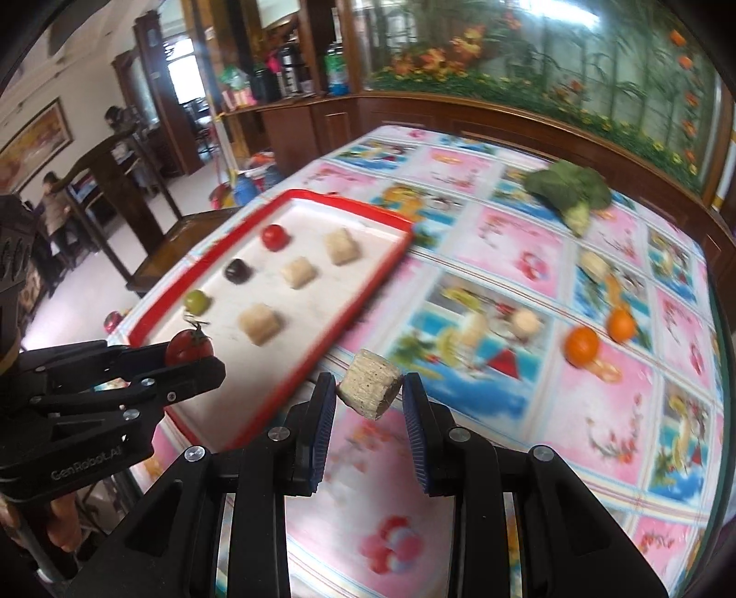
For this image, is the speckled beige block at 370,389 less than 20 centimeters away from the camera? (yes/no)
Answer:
Yes.
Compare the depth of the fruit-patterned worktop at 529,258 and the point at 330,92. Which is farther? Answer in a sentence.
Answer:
Looking at the fruit-patterned worktop at 529,258 and the point at 330,92, the one further back is the point at 330,92.
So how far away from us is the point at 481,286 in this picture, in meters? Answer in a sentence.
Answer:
The range from the camera to the point at 481,286 is 0.259 meters.
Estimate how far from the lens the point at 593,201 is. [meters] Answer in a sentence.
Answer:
The range from the camera to the point at 593,201 is 0.281 meters.
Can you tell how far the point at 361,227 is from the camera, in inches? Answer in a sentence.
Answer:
Looking through the camera, the point at 361,227 is about 13.0 inches away.
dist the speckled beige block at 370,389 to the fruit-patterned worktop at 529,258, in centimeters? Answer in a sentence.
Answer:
The fruit-patterned worktop at 529,258 lies at a distance from the speckled beige block at 370,389 of about 26.1 centimeters.
